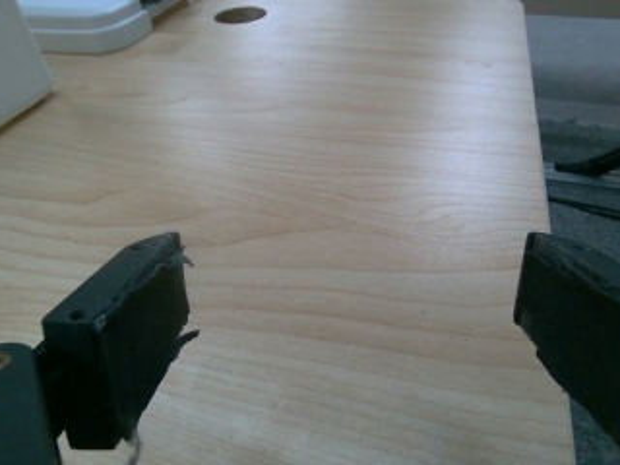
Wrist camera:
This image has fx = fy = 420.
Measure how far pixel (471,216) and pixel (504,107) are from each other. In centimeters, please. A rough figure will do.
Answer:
10 centimeters
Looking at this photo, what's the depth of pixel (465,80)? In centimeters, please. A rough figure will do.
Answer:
27 centimeters
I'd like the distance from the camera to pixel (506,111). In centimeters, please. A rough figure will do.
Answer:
24 centimeters
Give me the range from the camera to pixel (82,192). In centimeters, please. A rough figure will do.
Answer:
21 centimeters
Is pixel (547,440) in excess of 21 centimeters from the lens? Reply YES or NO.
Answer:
NO
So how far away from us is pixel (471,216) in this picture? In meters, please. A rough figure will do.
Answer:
0.18 meters
